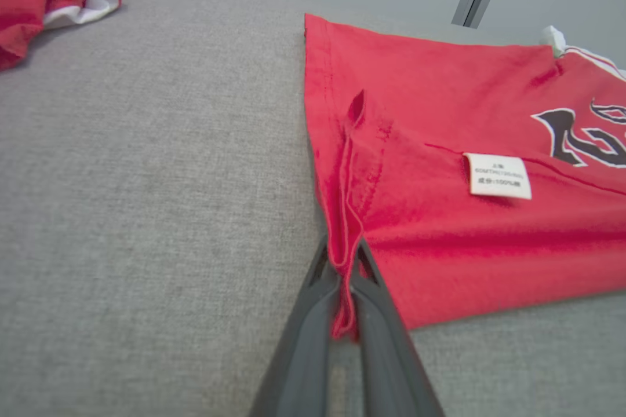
Operator: open gripper how much for the white rectangular label? A rough figure will do.
Robot: 3 centimeters
Operator: Tell me how far into the scene the soft red cloth garment seen at column 415, row 102 sits, measured from the camera.
Options: 18 centimeters | 9 centimeters | 34 centimeters
Robot: 18 centimeters
